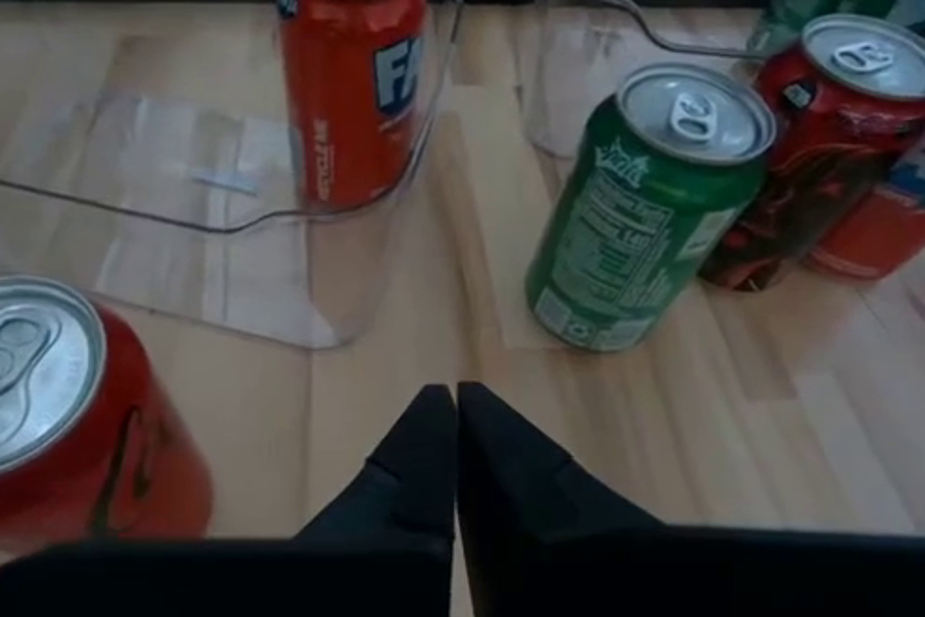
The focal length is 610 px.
<question>To pick up the green can, how wide is it across?</question>
<answer>about 6 centimeters</answer>
<question>What does the green can measure lengthwise?</question>
<answer>about 13 centimeters</answer>
